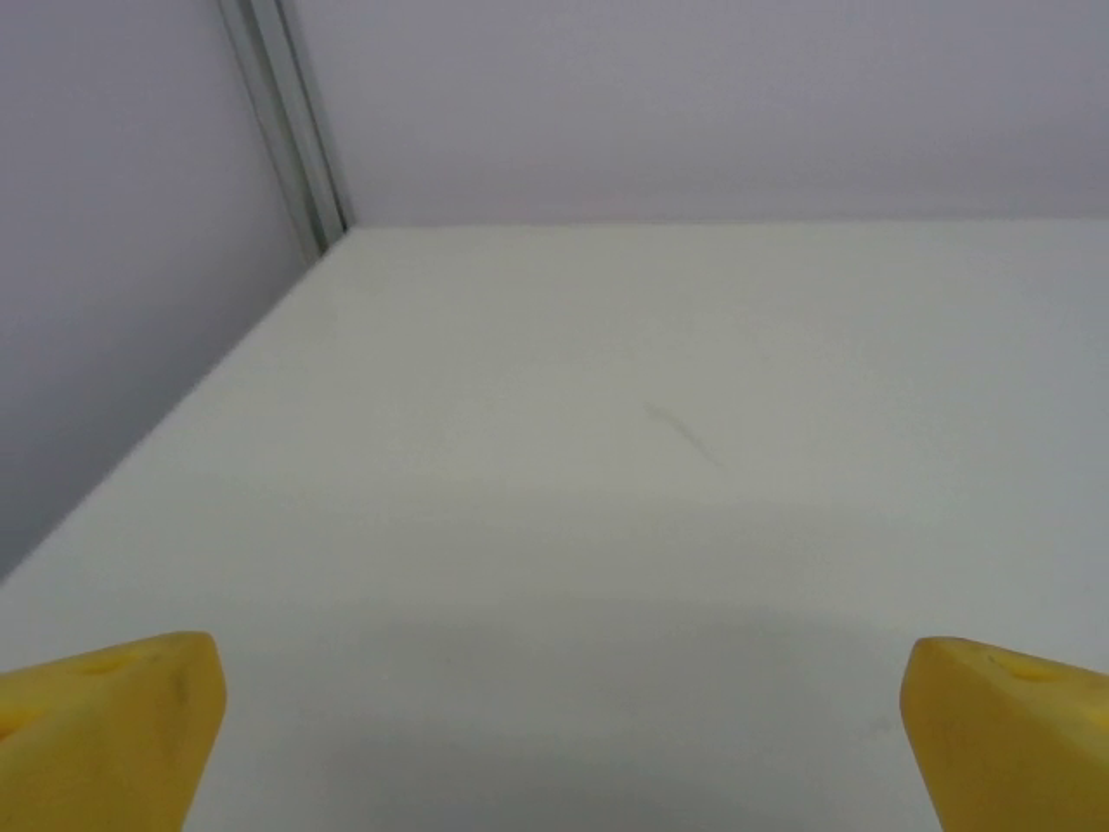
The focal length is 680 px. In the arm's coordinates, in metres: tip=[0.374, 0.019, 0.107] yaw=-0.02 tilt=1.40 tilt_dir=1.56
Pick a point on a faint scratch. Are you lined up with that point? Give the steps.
Faint scratch: at (655, 415)
Where the gripper would land if it went straight down: below the picture
Error right in the picture ~ 0.034 m
Error up in the picture ~ 0.179 m
Picture right, in the arm's axes = (cos(yaw), sin(yaw)) = (cos(-0.02), sin(-0.02)) = (1.000, -0.020)
Picture up, in the arm's axes = (-sin(yaw), cos(yaw)) = (0.020, 1.000)
Move = error right * picture right + error up * picture up = 0.034 * (1.000, -0.020) + 0.179 * (0.020, 1.000) = (0.038, 0.178) m
Target = tip + move = (0.374, 0.019) + (0.038, 0.178) = (0.412, 0.197) m
Distance to move = sqrt(0.038**2 + 0.178**2) = 0.182 m
Lined up (within 0.02 m)? 0.182 >= 0.02, so no
